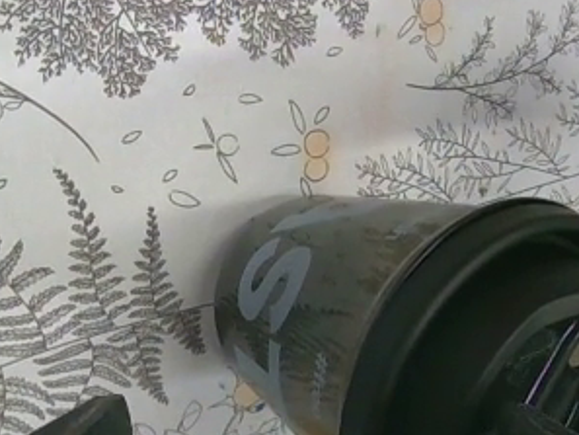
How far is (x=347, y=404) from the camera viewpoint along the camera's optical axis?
0.155 m

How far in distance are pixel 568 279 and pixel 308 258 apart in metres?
0.066

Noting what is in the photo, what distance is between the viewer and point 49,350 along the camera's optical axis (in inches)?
8.40

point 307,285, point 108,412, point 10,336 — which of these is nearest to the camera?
point 108,412

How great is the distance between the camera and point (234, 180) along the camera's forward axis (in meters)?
0.236

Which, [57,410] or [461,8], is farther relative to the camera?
[461,8]

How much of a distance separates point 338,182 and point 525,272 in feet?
0.357

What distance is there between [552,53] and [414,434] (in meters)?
0.200

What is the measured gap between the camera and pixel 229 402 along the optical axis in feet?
0.814

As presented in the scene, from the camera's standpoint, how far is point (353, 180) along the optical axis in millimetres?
259

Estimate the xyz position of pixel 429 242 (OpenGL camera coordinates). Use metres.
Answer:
(0.029, -0.005, -0.160)

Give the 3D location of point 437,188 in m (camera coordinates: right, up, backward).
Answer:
(0.054, 0.010, -0.280)

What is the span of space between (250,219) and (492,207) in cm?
9.4

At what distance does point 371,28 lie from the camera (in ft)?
0.830

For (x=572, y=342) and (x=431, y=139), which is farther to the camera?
(x=431, y=139)

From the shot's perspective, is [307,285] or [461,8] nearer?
[307,285]

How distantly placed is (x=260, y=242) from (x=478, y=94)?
11.0cm

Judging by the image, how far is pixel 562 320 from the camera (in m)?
0.150

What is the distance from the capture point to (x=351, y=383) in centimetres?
15.5

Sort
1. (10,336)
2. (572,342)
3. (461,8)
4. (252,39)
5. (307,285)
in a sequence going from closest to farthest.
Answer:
(572,342), (307,285), (10,336), (252,39), (461,8)

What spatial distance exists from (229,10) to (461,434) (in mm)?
139

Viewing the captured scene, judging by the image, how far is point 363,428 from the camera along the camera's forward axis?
0.151 m

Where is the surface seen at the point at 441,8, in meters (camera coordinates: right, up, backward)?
(0.051, 0.069, -0.267)
